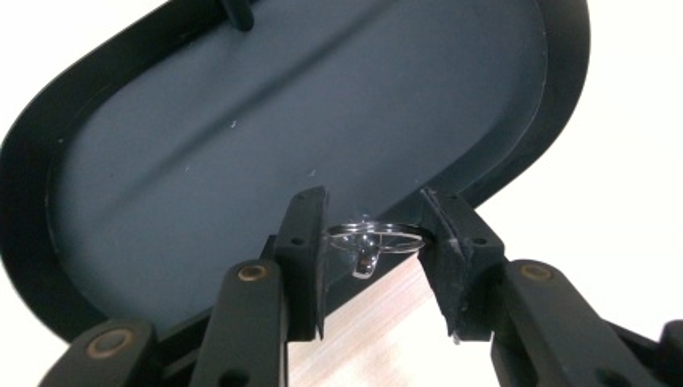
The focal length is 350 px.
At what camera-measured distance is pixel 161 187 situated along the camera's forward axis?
179mm

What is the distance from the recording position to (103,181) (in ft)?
0.575

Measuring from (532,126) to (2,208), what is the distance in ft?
0.885

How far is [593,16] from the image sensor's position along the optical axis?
204 mm

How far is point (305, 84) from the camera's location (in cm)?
18.4

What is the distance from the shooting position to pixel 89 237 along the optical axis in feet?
0.579

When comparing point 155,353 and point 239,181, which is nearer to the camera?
point 155,353

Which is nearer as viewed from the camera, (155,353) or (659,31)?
(155,353)

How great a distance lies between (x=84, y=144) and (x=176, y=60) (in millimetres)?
62

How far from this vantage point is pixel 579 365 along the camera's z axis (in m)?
0.049

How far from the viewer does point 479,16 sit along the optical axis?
7.63 inches

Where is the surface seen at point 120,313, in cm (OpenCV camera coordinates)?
(-11.6, 6.3, 18.2)

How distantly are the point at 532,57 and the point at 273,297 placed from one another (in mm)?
207

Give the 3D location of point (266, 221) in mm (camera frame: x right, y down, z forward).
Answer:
(-40, 15, 187)

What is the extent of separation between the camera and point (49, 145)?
0.167 meters

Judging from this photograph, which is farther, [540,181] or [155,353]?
[540,181]

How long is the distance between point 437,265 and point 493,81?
0.147m

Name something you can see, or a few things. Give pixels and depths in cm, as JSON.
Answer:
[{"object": "tray", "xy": [244, 136], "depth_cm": 18.2}]
